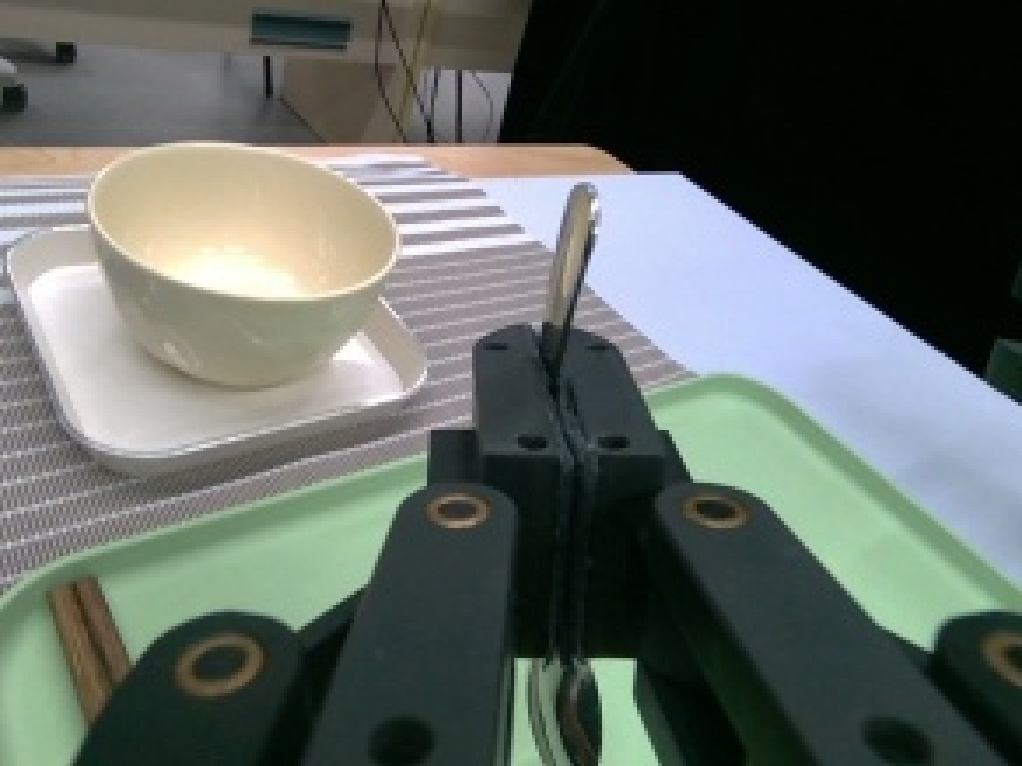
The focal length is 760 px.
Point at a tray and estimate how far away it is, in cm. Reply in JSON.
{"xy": [155, 421], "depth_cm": 28.8}
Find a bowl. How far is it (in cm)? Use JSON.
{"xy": [246, 246], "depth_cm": 35.2}
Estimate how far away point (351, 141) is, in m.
1.876
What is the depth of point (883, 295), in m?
1.171
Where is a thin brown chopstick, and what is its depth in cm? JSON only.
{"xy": [92, 648], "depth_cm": 20.9}
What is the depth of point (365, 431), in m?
0.317
